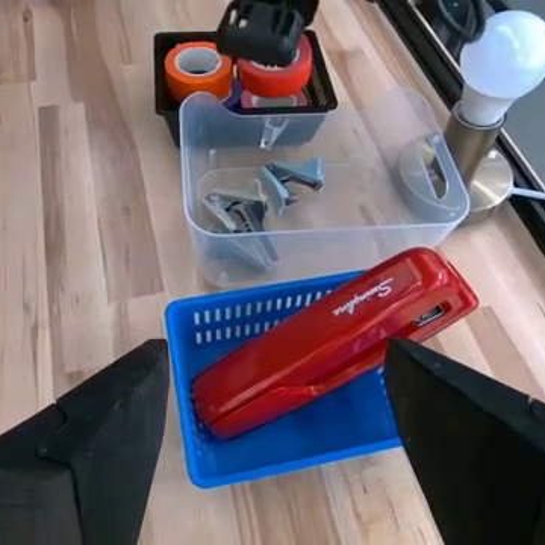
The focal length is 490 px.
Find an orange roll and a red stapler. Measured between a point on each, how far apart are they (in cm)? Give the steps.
Orange roll: at (196, 67), depth ~ 46.7 cm
Red stapler: at (332, 341), depth ~ 26.1 cm
Difference in the image plane ~ 24.8 cm
Depth difference = 46.7 - 26.1 = 20.6 cm
Straight-line distance = sqrt(difference in the image plane**2 + depth difference**2) = sqrt(24.8**2 + 20.6**2) = 32.2 cm
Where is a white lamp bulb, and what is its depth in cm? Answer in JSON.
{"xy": [507, 55], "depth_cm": 32.7}
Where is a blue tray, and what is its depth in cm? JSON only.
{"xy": [244, 444], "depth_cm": 31.7}
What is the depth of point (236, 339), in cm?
35.0
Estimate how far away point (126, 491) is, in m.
0.077
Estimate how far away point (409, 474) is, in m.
0.323
